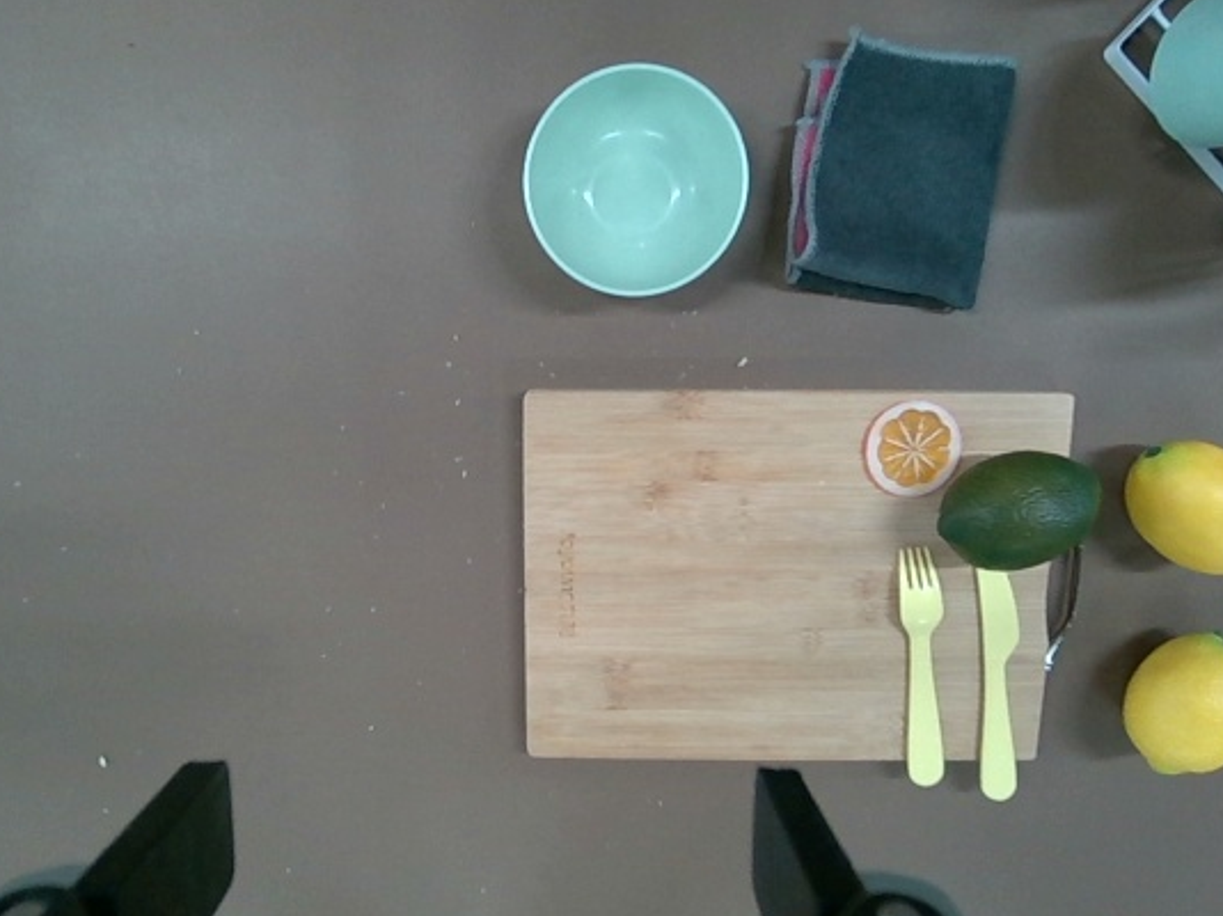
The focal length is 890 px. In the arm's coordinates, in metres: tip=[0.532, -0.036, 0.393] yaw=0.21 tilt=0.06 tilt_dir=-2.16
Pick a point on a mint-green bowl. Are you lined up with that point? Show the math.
Mint-green bowl: pixel (633, 177)
Going straight down, the gripper lands at: (561, 467)
Offset right in the picture ≈ 0.043 m
Offset up in the picture ≈ 0.169 m
Picture right, in the arm's axes = (cos(yaw), sin(yaw)) = (cos(0.21), sin(0.21)) = (0.978, 0.208)
Picture up, in the arm's axes = (-sin(yaw), cos(yaw)) = (-0.208, 0.978)
Move = offset right · picture right + offset up · picture up = 0.043 · (0.978, 0.208) + 0.169 · (-0.208, 0.978) = (0.007, 0.174) m
Goal = tip + move = (0.532, -0.036) + (0.007, 0.174) = (0.539, 0.138) m
Distance to move = √(0.007² + 0.174²) = 0.174 m
Lined up (within 0.02 m)? 0.174 ≥ 0.02, so no
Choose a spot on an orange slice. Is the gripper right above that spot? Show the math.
Orange slice: pixel (910, 445)
Going straight down, the gripper lands at: (561, 467)
Offset right in the picture ≈ 0.207 m
Offset up in the picture ≈ 0.013 m
Picture right, in the arm's axes = (cos(yaw), sin(yaw)) = (cos(0.21), sin(0.21)) = (0.978, 0.208)
Picture up, in the arm's axes = (-sin(yaw), cos(yaw)) = (-0.208, 0.978)
Move = offset right · picture right + offset up · picture up = 0.207 · (0.978, 0.208) + 0.013 · (-0.208, 0.978) = (0.200, 0.056) m
Goal = tip + move = (0.532, -0.036) + (0.200, 0.056) = (0.732, 0.020) m
Distance to move = √(0.200² + 0.056²) = 0.208 m
Lined up (within 0.02 m)? 0.208 ≥ 0.02, so no
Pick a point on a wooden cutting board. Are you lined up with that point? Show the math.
Wooden cutting board: pixel (736, 575)
Going straight down, the gripper lands at: (561, 467)
Offset right in the picture ≈ 0.107 m
Offset up in the picture ≈ -0.069 m
Picture right, in the arm's axes = (cos(yaw), sin(yaw)) = (cos(0.21), sin(0.21)) = (0.978, 0.208)
Picture up, in the arm's axes = (-sin(yaw), cos(yaw)) = (-0.208, 0.978)
Move = offset right · picture right + offset up · picture up = 0.107 · (0.978, 0.208) + (-0.069) · (-0.208, 0.978) = (0.119, -0.045) m
Goal = tip + move = (0.532, -0.036) + (0.119, -0.045) = (0.651, -0.081) m
Distance to move = √(0.119² + (-0.045)²) = 0.127 m
Lined up (within 0.02 m)? 0.127 ≥ 0.02, so no
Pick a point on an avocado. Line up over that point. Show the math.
Avocado: pixel (1018, 509)
Going straight down, the gripper lands at: (561, 467)
Offset right in the picture ≈ 0.248 m
Offset up in the picture ≈ -0.015 m
Picture right, in the arm's axes = (cos(yaw), sin(yaw)) = (cos(0.21), sin(0.21)) = (0.978, 0.208)
Picture up, in the arm's axes = (-sin(yaw), cos(yaw)) = (-0.208, 0.978)
Move = offset right · picture right + offset up · picture up = 0.248 · (0.978, 0.208) + (-0.015) · (-0.208, 0.978) = (0.246, 0.037) m
Goal = tip + move = (0.532, -0.036) + (0.246, 0.037) = (0.778, 0.001) m
Distance to move = √(0.246² + 0.037²) = 0.249 m
Lined up before the move (within 0.02 m)? 0.249 ≥ 0.02, so no
